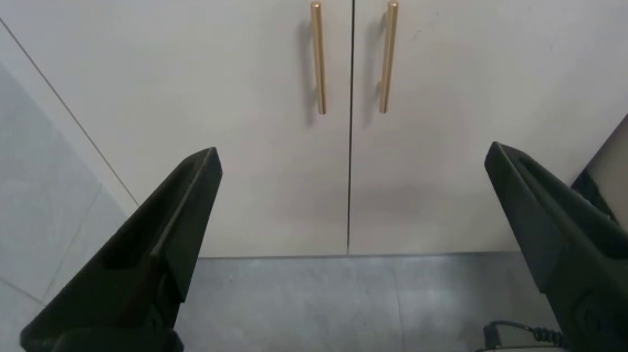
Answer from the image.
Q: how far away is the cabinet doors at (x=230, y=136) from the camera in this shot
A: 583 millimetres
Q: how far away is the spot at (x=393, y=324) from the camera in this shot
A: 778 millimetres
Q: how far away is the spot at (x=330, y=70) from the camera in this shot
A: 488 millimetres
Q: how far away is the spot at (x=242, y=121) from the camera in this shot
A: 561 millimetres
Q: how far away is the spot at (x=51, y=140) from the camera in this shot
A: 569 millimetres
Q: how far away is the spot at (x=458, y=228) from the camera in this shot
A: 773 millimetres
